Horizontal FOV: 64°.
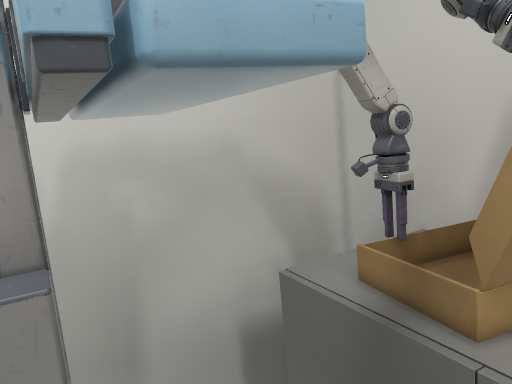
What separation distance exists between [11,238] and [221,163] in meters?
0.931

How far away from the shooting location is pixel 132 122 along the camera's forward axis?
3.664 ft

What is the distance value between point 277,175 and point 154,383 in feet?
2.416

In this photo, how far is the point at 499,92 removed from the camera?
3.124 feet

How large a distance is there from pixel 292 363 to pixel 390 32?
0.953m

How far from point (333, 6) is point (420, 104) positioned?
962 mm

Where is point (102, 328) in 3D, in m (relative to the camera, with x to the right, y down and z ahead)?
(-0.422, 0.376, 1.131)

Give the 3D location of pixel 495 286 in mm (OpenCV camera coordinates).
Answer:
(348, 137, 597)

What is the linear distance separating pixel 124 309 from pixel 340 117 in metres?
0.940

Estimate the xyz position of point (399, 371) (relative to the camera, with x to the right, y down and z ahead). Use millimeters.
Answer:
(234, 292, 669)

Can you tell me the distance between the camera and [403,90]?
1.191m

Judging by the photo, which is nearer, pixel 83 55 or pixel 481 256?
pixel 83 55

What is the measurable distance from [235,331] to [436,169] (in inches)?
31.06

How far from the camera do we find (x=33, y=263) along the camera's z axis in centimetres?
34.5

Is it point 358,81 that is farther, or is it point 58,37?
point 358,81

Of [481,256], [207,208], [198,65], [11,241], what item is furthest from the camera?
[207,208]

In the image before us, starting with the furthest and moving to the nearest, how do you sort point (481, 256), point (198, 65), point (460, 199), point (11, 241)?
1. point (460, 199)
2. point (481, 256)
3. point (11, 241)
4. point (198, 65)

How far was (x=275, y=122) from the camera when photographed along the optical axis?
4.361 ft

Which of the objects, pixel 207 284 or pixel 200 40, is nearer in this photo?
pixel 200 40

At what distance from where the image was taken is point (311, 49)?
10.94 inches

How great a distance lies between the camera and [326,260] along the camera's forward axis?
3.332 ft

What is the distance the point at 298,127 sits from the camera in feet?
4.504

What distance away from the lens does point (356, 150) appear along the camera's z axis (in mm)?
1404
